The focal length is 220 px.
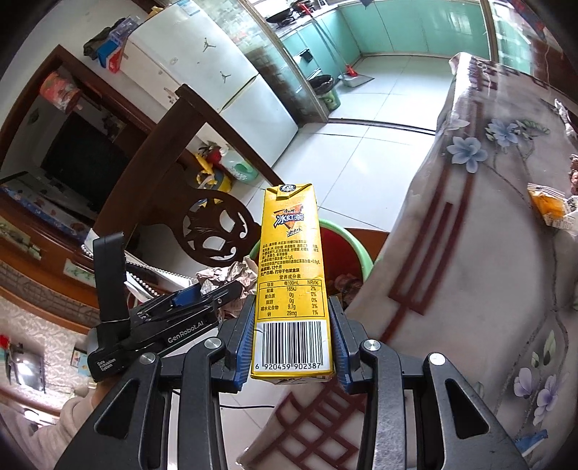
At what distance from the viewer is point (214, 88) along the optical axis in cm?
106.4

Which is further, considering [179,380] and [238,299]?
[238,299]

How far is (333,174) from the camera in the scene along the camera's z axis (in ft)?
4.255

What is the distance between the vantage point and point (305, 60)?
1.404 m

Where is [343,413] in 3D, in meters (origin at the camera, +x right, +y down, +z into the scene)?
(0.051, 0.160, 0.162)

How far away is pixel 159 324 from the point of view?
13.9cm

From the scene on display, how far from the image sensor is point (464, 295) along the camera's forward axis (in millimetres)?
152

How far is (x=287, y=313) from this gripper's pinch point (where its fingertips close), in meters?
0.031

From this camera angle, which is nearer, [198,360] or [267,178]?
[198,360]

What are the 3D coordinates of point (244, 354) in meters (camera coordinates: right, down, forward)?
(-0.018, 0.043, 0.080)

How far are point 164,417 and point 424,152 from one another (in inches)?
54.70

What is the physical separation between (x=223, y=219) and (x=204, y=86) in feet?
3.586

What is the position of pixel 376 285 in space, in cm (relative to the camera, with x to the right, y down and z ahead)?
(8.7, 4.1, 20.8)

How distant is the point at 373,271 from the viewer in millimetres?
226

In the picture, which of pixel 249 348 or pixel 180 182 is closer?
pixel 249 348

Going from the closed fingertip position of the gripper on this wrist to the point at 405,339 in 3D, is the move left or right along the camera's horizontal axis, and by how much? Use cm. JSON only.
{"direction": "right", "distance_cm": 10.3}

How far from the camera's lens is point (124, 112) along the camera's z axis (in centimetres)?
115.2

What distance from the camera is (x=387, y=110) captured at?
4.215 ft

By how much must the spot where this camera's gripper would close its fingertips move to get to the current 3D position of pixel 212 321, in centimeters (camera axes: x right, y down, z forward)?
(-6.2, 2.5, 3.3)

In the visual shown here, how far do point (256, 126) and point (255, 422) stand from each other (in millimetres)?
1828

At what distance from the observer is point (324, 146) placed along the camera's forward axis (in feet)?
4.726

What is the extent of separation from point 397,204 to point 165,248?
200.8 centimetres

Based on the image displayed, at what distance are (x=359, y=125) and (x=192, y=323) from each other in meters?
1.608

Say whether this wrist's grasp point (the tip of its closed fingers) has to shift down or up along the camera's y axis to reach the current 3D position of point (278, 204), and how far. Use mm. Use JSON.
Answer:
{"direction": "up", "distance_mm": 62}

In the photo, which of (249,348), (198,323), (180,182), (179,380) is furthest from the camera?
(180,182)

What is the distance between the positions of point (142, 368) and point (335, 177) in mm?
1338

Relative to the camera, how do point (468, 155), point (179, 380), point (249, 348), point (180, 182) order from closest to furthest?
1. point (179, 380)
2. point (249, 348)
3. point (468, 155)
4. point (180, 182)
